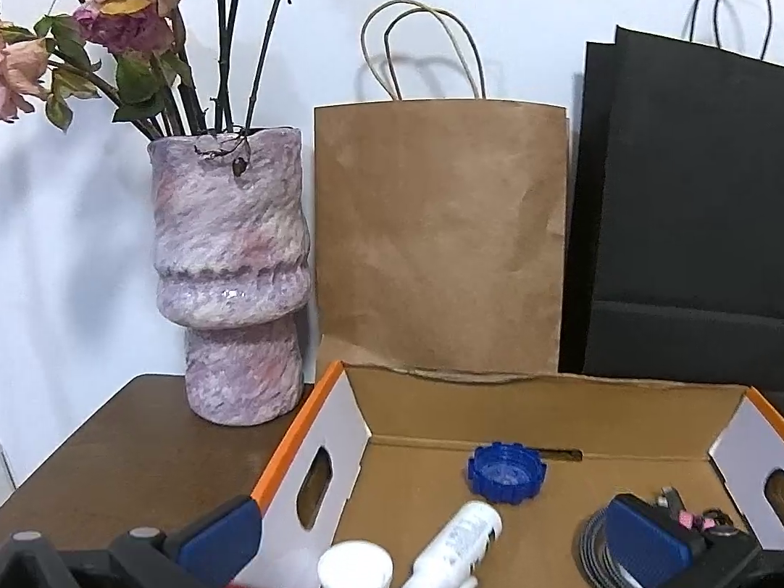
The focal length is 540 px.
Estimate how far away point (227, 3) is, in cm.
28.0
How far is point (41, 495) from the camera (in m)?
0.326
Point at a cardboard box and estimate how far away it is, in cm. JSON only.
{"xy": [590, 419], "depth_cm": 40.2}
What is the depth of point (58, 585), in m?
0.065
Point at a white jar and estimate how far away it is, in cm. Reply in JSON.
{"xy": [355, 571], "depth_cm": 27.8}
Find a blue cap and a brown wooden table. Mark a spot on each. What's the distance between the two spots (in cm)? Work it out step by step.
Blue cap: at (505, 471), depth ≈ 36.2 cm
Brown wooden table: at (98, 455), depth ≈ 38.3 cm
Offset in the image plane ≈ 32.8 cm
Depth offset = 38.3 - 36.2 = 2.1 cm
Straight-line distance = √(offset in the image plane² + depth offset²) = √(32.8² + 2.1²) = 32.9 cm
